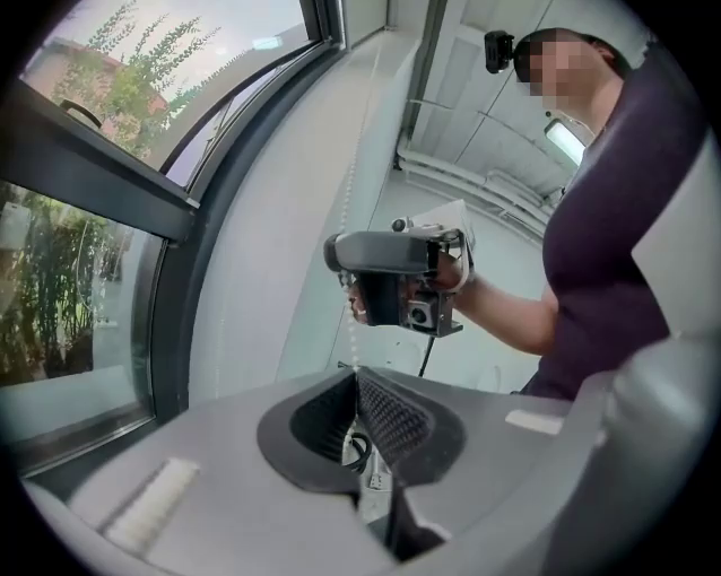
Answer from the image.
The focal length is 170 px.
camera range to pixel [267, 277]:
28.1 cm
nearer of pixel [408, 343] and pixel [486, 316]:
pixel [486, 316]
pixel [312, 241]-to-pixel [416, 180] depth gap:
152.7 cm
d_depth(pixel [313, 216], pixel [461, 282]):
13.3 cm
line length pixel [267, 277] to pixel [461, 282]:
29.4 cm
